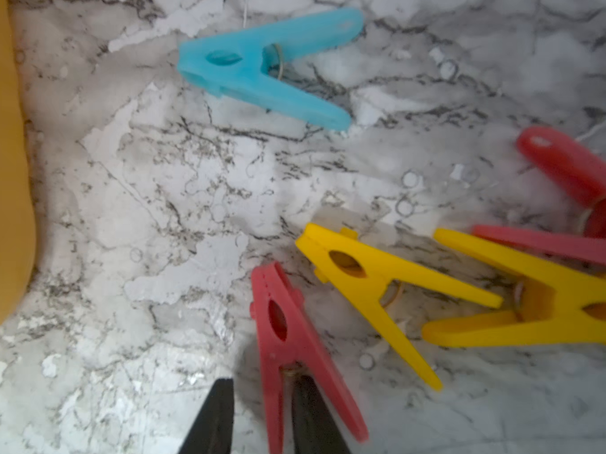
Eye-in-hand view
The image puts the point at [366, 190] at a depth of 10 cm.
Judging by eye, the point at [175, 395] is 10 cm from the camera.
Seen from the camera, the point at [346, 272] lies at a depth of 9 cm.
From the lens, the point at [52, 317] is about 10 cm away.
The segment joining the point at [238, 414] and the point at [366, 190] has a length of 8 cm.
